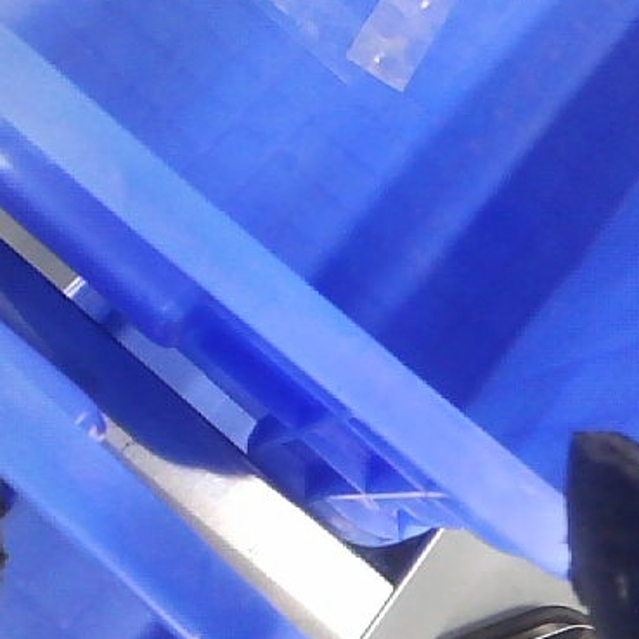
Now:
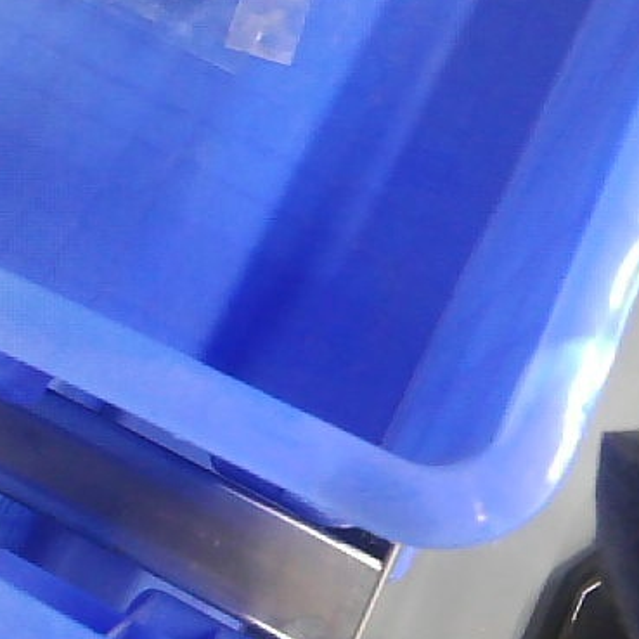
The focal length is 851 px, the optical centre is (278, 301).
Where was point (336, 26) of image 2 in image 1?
[452, 69]
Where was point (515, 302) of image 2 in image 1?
[632, 372]
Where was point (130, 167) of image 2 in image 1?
[231, 145]
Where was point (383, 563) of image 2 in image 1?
[395, 587]
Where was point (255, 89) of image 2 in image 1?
[364, 105]
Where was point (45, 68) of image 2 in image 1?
[173, 27]
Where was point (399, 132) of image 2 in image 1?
[488, 184]
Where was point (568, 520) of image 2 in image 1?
[469, 588]
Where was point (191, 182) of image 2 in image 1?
[285, 176]
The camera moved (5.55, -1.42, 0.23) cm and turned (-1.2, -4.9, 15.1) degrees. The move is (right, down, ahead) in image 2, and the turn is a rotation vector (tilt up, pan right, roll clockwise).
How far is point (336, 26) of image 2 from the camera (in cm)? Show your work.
In image 1: (452, 69)
Lens distortion: small
Corrected for the turn = (452, 69) rotated by (1.2, 4.9, -15.1) degrees = (459, -3)
Disparity in x = 459 - 336 = 123 px
Pixels from centre = 459 - 278 = 181 px
Depth = (focal length × move right - pixels from centre × move ahead) / disparity = (851 × 5.55 - 181 × 0.23) / 123 = (4723.05 - 41.63) / 123 = 4681.42 / 123 = 38.1 cm
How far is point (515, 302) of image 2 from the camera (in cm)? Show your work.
In image 1: (632, 372)
Lens distortion: small
Corrected for the turn = (632, 372) rotated by (1.2, 4.9, -15.1) degrees = (724, 249)
Disparity in x = 724 - 515 = 209 px
Pixels from centre = 724 - 278 = 446 px
Depth = (focal length × move right - pixels from centre × move ahead) / disparity = (851 × 5.55 - 446 × 0.23) / 209 = (4723.05 - 102.58) / 209 = 4620.47 / 209 = 22.1 cm
